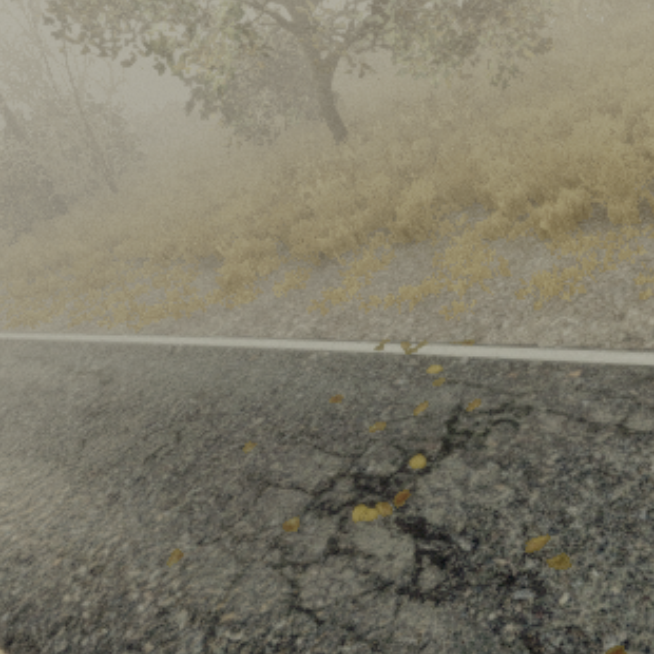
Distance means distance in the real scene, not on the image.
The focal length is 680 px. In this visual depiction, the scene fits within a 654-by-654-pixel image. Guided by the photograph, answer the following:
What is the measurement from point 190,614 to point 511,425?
240cm

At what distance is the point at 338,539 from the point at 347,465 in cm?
74

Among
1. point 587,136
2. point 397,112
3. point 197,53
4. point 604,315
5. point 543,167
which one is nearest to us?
point 604,315

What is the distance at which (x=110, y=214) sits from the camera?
63.0 feet

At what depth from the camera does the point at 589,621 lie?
325 centimetres

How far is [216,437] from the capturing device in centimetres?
649

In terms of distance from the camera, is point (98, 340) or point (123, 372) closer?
point (123, 372)

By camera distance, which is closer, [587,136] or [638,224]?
[638,224]

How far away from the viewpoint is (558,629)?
3.30 m

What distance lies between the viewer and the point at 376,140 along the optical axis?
13382 mm

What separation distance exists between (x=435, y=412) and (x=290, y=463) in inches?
48.3

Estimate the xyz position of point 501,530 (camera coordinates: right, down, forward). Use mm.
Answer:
(1045, 1187, 3989)

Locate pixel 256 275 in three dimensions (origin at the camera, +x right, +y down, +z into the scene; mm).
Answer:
(-1013, -839, 10685)

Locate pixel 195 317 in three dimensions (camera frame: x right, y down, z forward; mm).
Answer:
(-1808, -188, 10194)

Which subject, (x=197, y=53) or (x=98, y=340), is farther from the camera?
(x=197, y=53)

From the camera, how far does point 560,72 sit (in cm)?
1248

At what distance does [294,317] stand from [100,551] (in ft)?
12.1

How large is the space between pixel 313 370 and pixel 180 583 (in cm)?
244

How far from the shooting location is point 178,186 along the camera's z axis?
18.9m

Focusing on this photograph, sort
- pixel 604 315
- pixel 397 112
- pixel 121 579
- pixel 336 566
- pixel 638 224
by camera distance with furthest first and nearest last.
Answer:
pixel 397 112, pixel 638 224, pixel 604 315, pixel 121 579, pixel 336 566

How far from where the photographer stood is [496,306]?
664cm

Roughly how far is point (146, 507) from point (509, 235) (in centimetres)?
481

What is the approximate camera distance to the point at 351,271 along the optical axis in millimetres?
8984
